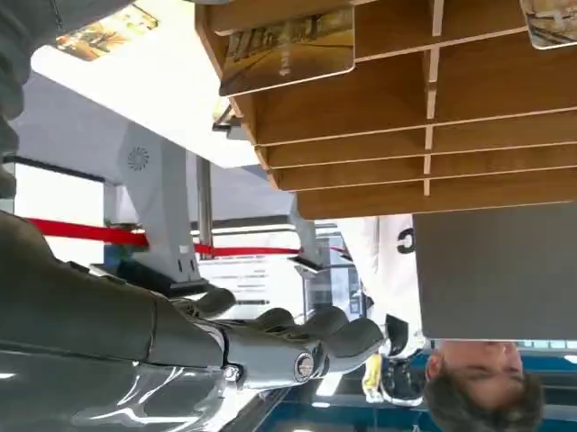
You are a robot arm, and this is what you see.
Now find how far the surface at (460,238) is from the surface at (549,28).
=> Approximately 27.2 centimetres.
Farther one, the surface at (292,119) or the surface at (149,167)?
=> The surface at (149,167).
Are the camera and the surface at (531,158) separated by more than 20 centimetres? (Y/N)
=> Y.
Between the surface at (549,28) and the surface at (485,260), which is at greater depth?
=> The surface at (485,260).
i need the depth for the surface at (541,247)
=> Approximately 35.9 centimetres.
